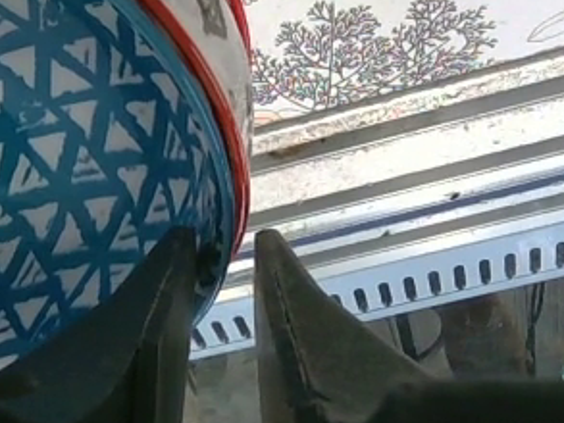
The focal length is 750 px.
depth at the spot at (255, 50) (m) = 0.237
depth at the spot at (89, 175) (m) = 0.160
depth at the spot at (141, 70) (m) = 0.141
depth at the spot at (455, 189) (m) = 0.297
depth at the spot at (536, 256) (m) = 0.336
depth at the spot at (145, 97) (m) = 0.145
